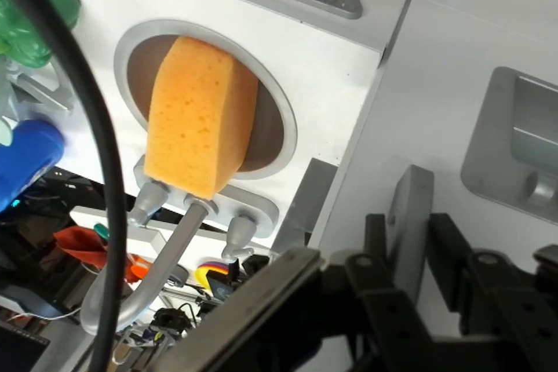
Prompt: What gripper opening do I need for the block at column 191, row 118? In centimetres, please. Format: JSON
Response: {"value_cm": 8.3}

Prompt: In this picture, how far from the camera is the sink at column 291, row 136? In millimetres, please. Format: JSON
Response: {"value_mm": 353}

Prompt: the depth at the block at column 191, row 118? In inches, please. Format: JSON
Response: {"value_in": 12.0}

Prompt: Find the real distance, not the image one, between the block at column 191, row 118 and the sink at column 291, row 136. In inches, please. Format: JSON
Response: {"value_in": 3.2}

